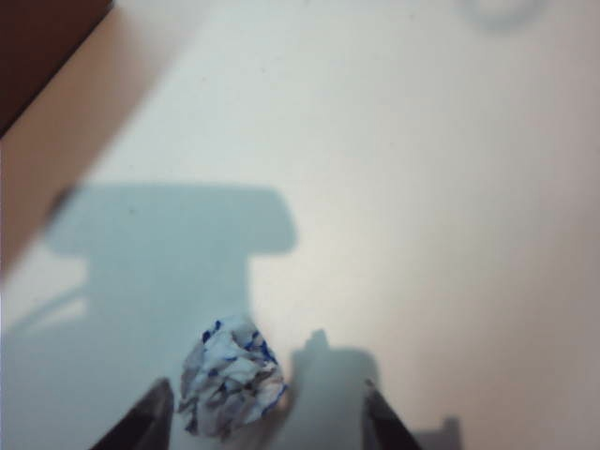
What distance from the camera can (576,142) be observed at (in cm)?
17.2

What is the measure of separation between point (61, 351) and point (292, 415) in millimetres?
81

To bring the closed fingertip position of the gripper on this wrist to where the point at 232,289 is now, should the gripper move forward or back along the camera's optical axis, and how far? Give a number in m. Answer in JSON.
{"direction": "forward", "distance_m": 0.056}

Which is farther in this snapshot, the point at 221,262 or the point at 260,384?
the point at 221,262

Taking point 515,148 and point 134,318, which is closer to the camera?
point 134,318

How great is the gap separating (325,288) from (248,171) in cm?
5.1

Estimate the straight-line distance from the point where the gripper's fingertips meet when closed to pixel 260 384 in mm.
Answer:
32

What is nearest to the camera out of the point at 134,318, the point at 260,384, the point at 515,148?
the point at 260,384

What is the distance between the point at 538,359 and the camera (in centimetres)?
16.1

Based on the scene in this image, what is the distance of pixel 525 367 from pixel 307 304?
0.086 meters

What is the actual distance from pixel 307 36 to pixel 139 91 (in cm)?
6.6

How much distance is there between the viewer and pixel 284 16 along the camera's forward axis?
0.164 metres

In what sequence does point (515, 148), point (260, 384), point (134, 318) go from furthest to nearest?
point (515, 148)
point (134, 318)
point (260, 384)

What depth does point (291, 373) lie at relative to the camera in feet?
0.494

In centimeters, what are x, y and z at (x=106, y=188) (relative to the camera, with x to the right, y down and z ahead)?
(-7.1, -1.3, 15.0)

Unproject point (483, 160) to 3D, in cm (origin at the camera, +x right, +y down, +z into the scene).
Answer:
(6.8, -2.6, 16.7)

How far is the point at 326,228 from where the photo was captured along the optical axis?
157mm

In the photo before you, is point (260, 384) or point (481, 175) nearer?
point (260, 384)

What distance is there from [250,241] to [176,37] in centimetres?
8.1

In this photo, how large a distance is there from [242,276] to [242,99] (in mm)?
65

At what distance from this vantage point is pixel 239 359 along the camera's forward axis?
0.408ft

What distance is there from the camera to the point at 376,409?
8.6cm

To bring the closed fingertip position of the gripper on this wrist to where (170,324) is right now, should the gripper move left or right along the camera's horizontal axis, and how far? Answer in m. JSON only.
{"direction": "left", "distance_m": 0.038}

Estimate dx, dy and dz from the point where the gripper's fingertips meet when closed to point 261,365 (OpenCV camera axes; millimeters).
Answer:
(-5, 4, 35)

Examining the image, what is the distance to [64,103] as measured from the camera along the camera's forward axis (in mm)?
152

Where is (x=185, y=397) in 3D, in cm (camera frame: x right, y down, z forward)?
(-3.7, 5.2, 13.1)

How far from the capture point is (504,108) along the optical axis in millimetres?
170
